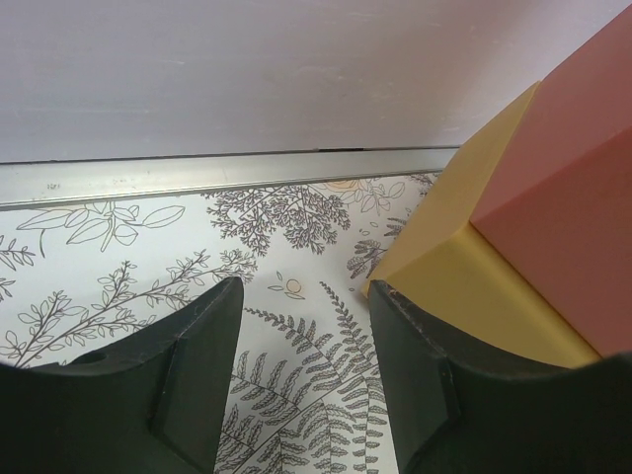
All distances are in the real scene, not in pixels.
The Euclidean distance from the spot at 229,422 to the spot at 459,221 measures 0.119 metres.
The spot at 171,48 is at a depth of 0.157 metres.
distance from the spot at 352,112 to the spot at 601,283 is roughly 0.168 metres
From the viewpoint of this photo, the spot at 368,46 is 0.204 metres away.
Looking through the camera, the spot at 229,422 is about 0.149 metres away.
